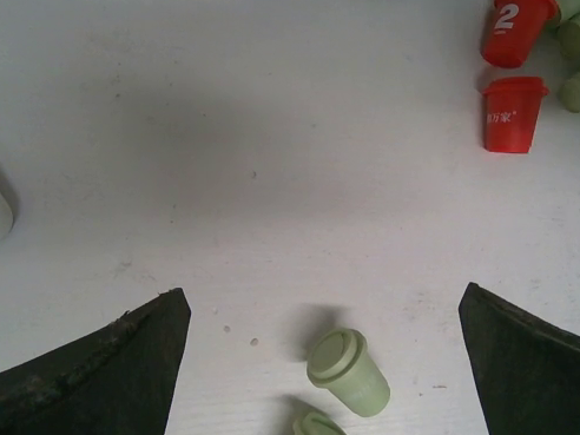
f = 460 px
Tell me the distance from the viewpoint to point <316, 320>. 25.9cm
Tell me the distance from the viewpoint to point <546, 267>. 30.3cm
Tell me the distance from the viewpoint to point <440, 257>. 28.2cm
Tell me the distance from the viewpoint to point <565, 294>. 30.6cm
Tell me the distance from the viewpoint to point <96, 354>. 9.1cm
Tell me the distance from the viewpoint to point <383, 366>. 26.9cm
